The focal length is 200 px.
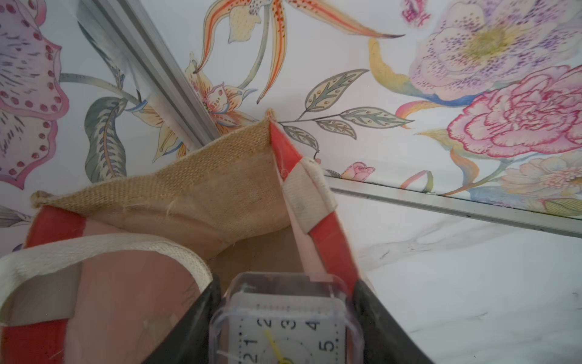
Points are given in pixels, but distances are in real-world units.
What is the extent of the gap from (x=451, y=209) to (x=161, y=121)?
1.569 feet

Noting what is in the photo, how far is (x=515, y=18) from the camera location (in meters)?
0.154

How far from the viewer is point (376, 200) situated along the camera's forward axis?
35.2cm

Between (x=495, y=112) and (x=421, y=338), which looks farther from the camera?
(x=421, y=338)

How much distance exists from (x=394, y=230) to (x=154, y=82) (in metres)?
0.404

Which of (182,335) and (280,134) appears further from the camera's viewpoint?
(280,134)

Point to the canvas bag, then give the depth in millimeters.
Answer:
(205, 189), 179 millimeters

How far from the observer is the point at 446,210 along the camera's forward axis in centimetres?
33.9

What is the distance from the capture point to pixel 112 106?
0.778ft

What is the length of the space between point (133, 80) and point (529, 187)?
1.796 feet

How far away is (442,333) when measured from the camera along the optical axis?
265 millimetres

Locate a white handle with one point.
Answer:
[109, 248]

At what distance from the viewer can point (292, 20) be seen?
191 millimetres

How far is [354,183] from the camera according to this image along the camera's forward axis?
1.244 feet

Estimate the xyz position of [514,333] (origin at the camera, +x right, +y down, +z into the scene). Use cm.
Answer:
(28.5, 18.4, 25.6)

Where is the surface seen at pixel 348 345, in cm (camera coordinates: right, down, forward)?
(2.1, 5.6, 7.2)

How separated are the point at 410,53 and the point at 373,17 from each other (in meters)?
0.047

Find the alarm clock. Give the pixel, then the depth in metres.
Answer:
(283, 324), 0.072 metres

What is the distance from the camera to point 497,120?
221mm
